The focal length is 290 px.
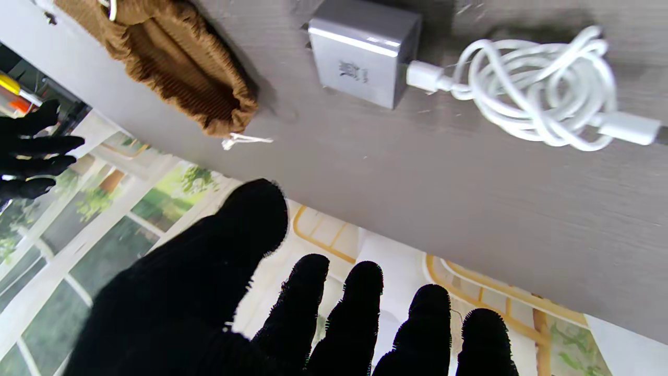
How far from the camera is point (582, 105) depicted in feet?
0.375

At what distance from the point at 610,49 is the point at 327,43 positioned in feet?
0.405

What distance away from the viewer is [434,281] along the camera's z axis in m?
0.467

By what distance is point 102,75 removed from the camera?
1.652 ft

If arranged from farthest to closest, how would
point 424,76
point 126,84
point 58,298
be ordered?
point 58,298
point 126,84
point 424,76

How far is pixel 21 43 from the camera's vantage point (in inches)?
21.98

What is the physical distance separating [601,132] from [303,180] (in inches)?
15.66

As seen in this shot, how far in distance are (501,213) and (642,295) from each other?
0.164m

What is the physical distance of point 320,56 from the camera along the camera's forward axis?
0.533 feet

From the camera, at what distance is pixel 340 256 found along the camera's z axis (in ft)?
1.752

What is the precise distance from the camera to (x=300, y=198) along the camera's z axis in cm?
59.5

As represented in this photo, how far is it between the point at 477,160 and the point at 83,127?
1.161m

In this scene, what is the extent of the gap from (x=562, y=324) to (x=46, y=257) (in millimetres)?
1133

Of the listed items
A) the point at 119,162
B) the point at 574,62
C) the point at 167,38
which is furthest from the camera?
the point at 119,162

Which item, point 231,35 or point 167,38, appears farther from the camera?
point 167,38

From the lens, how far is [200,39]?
23.0 cm

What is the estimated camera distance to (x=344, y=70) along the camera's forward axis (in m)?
0.161

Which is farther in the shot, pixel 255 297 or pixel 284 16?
pixel 255 297

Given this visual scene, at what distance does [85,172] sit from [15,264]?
12.02 inches

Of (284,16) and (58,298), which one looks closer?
(284,16)

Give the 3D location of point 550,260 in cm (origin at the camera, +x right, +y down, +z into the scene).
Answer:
(24.3, 6.5, 30.7)

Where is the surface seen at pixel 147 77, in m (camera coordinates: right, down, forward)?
(-0.161, -0.111, 0.256)

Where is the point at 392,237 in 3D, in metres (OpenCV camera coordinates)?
(0.118, 0.067, 0.511)
